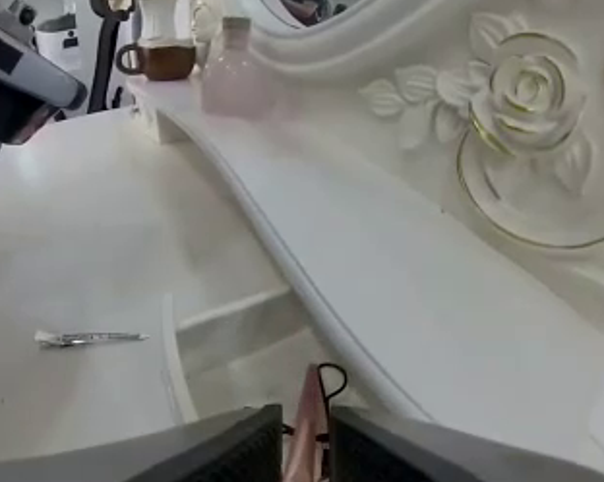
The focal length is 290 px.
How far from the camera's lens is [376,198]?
0.215 meters

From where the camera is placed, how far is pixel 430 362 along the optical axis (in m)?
0.112

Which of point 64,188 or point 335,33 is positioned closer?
point 335,33

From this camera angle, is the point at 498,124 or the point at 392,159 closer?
the point at 498,124

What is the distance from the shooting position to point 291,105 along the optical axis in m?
0.316

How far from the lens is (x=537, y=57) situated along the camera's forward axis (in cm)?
11.7

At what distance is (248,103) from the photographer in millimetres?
312

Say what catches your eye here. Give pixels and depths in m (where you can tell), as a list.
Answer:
- slim pink makeup stick [302, 459]
- open drawer [231, 335]: 0.165 m

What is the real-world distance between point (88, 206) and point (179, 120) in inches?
6.03

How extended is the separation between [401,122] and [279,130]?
13.1 cm

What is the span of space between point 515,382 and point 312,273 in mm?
111

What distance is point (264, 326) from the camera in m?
0.178

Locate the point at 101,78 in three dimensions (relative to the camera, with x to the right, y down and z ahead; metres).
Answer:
(-0.694, -0.584, 0.850)

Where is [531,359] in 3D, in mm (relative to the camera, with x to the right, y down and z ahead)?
(118, 58, 119)

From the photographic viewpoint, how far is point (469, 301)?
145 millimetres

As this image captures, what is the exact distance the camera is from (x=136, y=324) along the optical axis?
0.204 meters

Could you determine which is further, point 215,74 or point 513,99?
point 215,74

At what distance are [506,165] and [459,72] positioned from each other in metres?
0.069
